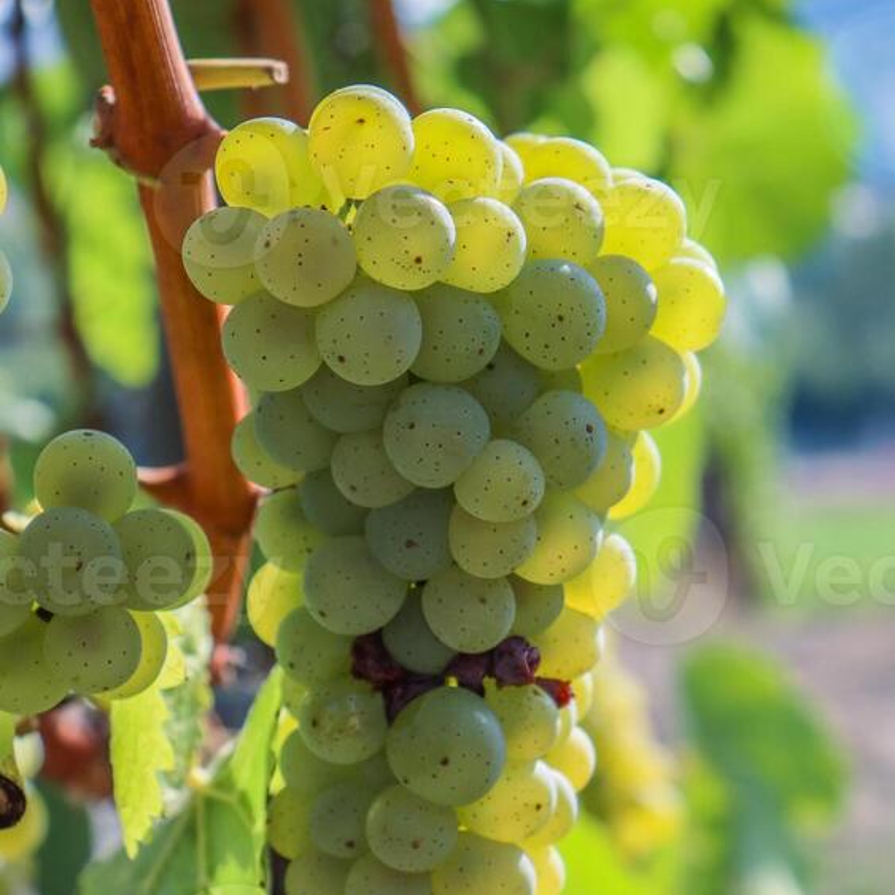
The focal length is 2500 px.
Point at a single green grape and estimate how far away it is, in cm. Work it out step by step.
Position in the image: (447, 746)
Endpoints: (393, 724), (501, 770)
Span in the image = √((501 − 393)² + (770 − 724)²) = 117 px
Real span ≈ 1.6 cm
Depth = focal length × real span / span in the image = 2500 × 1.6 / 117 = 34.2 cm
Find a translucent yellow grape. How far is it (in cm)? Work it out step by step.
Position in the image: (360, 142)
Endpoints: (337, 209), (375, 86)
Span in the image = √((375 − 337)² + (209 − 86)²) = 129 px
Real span ≈ 1.7 cm
Depth = focal length × real span / span in the image = 2500 × 1.7 / 129 = 32.9 cm
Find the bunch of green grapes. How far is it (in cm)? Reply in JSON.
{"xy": [444, 493], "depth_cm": 34.7}
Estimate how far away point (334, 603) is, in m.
0.34
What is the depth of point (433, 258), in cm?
32.6
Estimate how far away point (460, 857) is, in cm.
35.4
